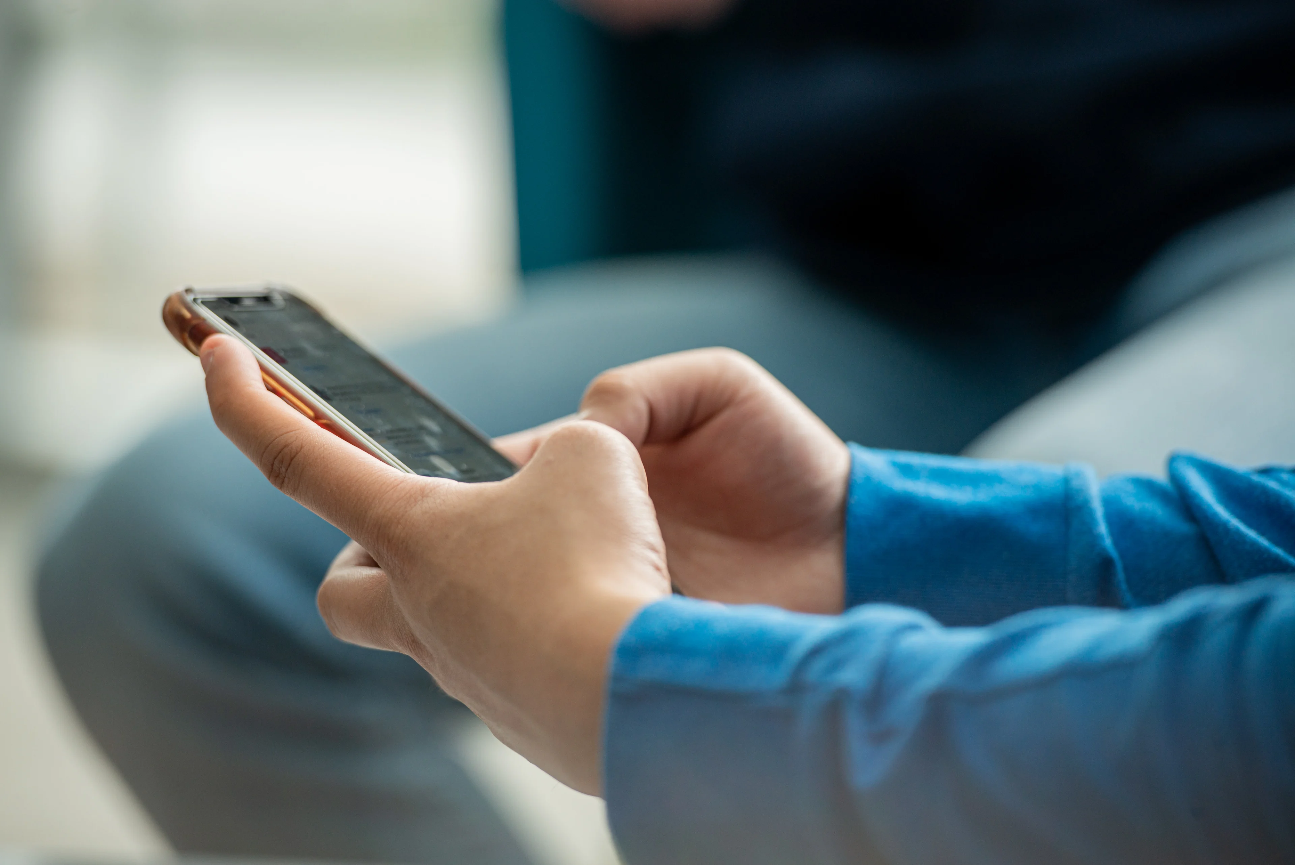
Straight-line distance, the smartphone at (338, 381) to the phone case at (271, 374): 3.0 cm.
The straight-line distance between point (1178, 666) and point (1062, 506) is 16.4 cm.
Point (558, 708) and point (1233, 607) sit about 17.2 cm from each other.
